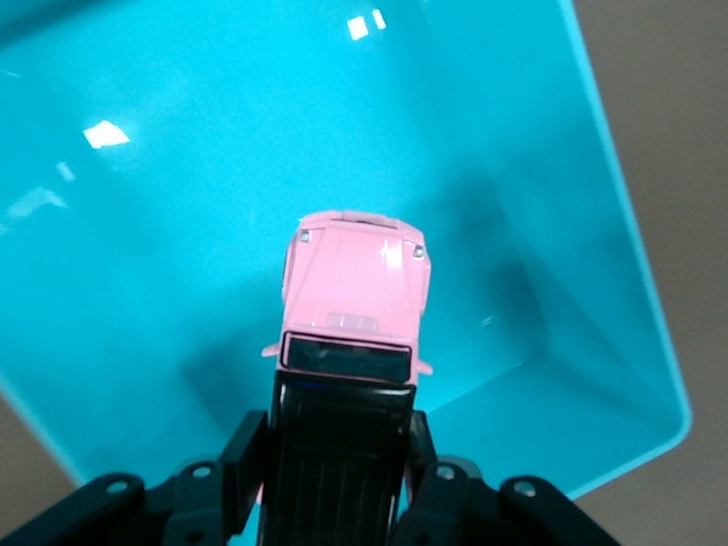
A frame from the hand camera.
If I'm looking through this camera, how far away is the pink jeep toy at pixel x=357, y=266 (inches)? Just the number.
5.8

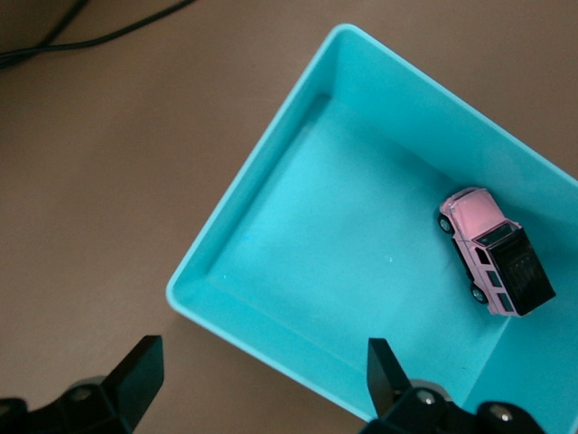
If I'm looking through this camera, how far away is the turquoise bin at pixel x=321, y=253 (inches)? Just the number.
12.3

